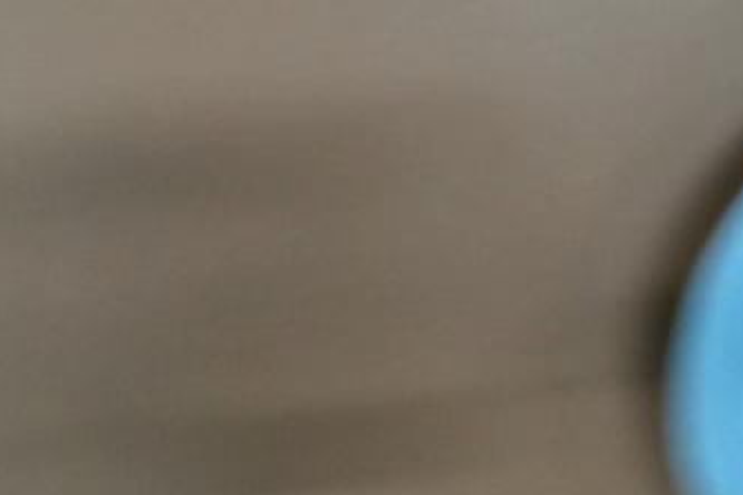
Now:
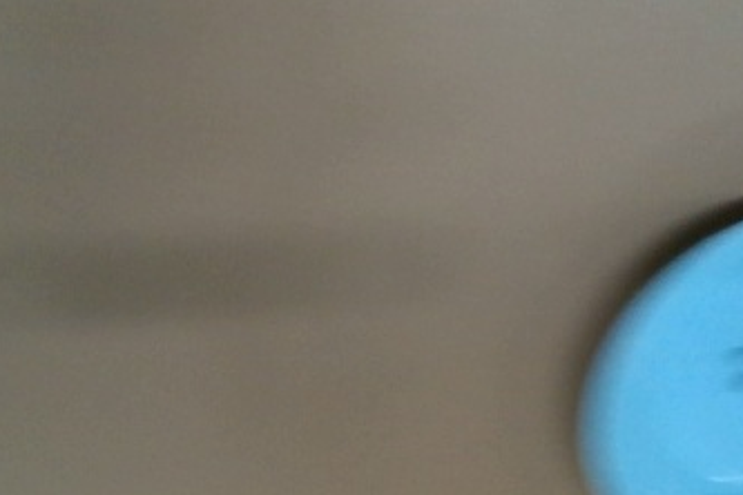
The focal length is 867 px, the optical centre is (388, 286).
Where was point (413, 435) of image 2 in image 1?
[413, 475]
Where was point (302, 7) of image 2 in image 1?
out of view
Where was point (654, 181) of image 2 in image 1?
[715, 39]
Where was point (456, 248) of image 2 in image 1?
[428, 183]
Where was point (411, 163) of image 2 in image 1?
[341, 60]
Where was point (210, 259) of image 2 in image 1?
[81, 243]
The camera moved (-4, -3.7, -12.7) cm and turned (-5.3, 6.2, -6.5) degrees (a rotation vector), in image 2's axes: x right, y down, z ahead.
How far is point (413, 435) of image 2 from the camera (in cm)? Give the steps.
Match in image 1: (413, 475)
Lens distortion: small
Corrected for the turn = (413, 475) rotated by (5.3, -6.2, 6.5) degrees = (303, 389)
Disparity in x = 303 - 413 = -110 px
Pixels from centre = 303 - 388 = -85 px
Depth = (focal length * move right - pixels from centre * move ahead) / disparity = (867 * (-4) - (-85) * (-12.7)) / (-110) = (-3468 - 1079.5) / (-110) = -4547.5 / (-110) = 41.3 cm
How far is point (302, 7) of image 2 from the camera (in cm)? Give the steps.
Match in image 1: out of view, so can't triangulate
Depth ~ 33.5 cm
